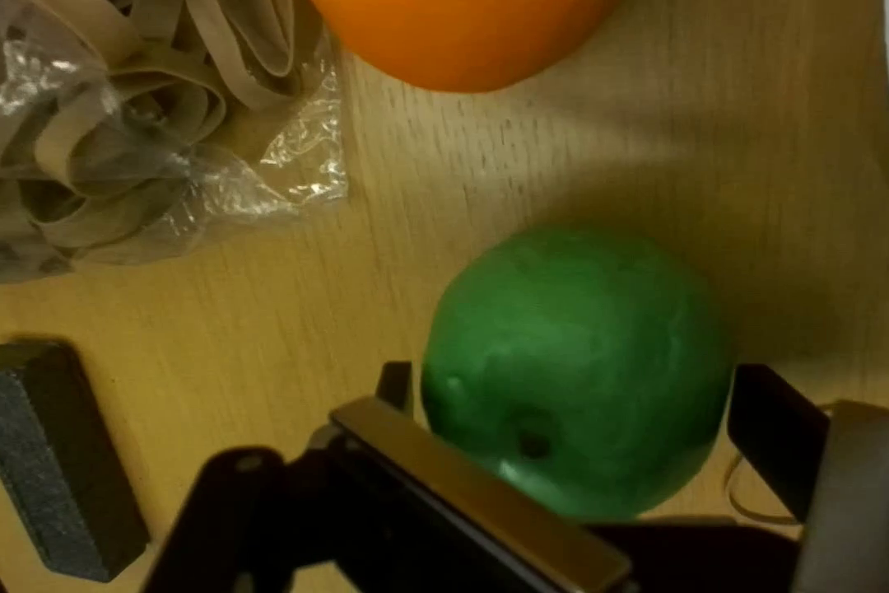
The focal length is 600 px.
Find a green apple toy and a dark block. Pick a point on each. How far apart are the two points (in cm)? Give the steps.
Green apple toy: at (576, 375), depth: about 11.8 cm
Dark block: at (20, 384), depth: about 26.9 cm
Difference in the image plane: about 22.0 cm
Depth difference = 26.9 - 11.8 = 15.1 cm
Straight-line distance = sqrt(difference in the image plane^2 + depth difference^2) = sqrt(22.0^2 + 15.1^2) = 26.7 cm
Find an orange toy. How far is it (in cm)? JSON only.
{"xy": [463, 46], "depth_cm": 11.7}
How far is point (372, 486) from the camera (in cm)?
10.0
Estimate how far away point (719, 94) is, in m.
0.15
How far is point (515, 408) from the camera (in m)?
0.12
